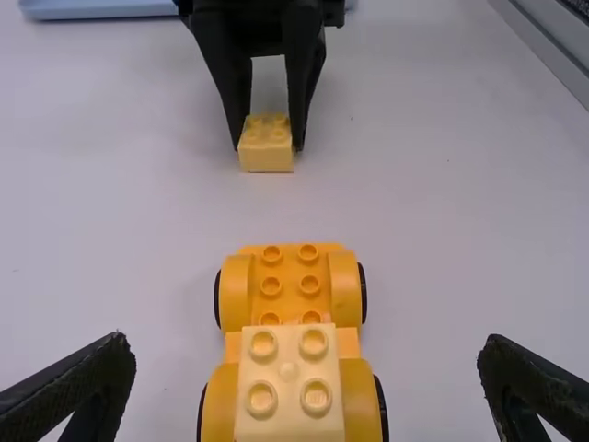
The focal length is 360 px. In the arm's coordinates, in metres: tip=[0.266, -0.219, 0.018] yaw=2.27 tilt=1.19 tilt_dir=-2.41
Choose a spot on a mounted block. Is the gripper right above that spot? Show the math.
Mounted block: at (290, 391)
Where the gripper would land: (309, 380)
Gap right in the image ≈ -0.006 m
Gap up in the image ≈ -0.003 m
Image right, in the arm's axes = (cos(yaw), sin(yaw)) = (cos(2.27), sin(2.27)) = (-0.644, 0.765)
Image up, in the arm's axes = (-sin(yaw), cos(yaw)) = (-0.765, -0.644)
Move = gap right · image right + gap up · image up = -0.006 · (-0.644, 0.765) + (-0.003) · (-0.765, -0.644) = (0.006, -0.003) m
New position = tip + move = (0.266, -0.219) + (0.006, -0.003) = (0.272, -0.222) m
Distance to move = √(0.006² + (-0.003)²) = 0.007 m
Lined up (within 0.02 m)? 0.007 < 0.02, so yes
